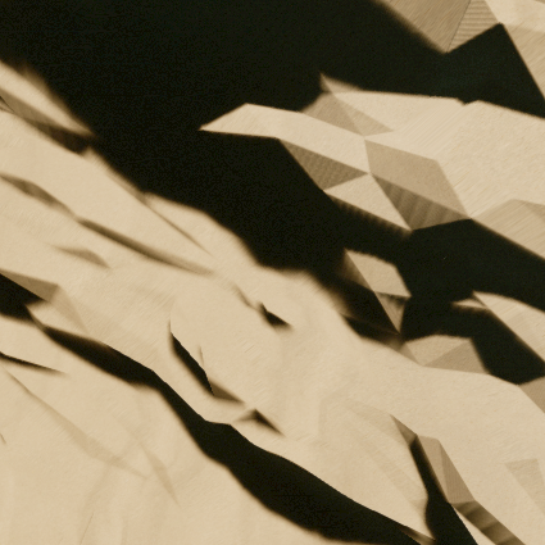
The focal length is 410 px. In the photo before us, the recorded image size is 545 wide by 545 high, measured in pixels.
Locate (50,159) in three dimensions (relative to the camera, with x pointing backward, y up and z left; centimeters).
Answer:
(-585, 168, 332)

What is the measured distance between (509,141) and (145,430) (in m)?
6.65

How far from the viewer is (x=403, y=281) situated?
16.5ft

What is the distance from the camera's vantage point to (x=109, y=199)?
574 centimetres

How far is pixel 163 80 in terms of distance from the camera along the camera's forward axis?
483cm

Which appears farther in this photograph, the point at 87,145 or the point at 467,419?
the point at 87,145

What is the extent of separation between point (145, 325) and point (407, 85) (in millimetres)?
4796

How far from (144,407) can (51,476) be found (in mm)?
2402

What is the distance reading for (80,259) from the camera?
6.08 m

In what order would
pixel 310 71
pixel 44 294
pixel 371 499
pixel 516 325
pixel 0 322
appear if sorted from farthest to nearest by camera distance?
1. pixel 0 322
2. pixel 44 294
3. pixel 371 499
4. pixel 516 325
5. pixel 310 71

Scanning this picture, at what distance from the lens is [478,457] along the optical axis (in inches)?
192

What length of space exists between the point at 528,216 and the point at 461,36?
1.80m

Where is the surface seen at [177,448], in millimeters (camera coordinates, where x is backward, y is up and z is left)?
(-7067, -3081, 1687)

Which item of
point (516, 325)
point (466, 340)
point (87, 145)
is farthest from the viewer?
point (87, 145)

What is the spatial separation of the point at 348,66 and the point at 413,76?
0.70m

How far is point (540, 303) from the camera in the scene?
4610mm

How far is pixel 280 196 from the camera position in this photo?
17.8 feet

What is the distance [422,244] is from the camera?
4.66 metres

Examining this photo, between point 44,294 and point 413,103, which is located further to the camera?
point 44,294

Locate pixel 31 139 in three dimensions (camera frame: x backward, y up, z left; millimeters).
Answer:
(-5988, 2045, 3709)

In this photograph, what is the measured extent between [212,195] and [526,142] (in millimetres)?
3666

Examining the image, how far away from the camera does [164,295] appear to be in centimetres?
615

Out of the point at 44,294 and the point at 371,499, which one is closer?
the point at 371,499
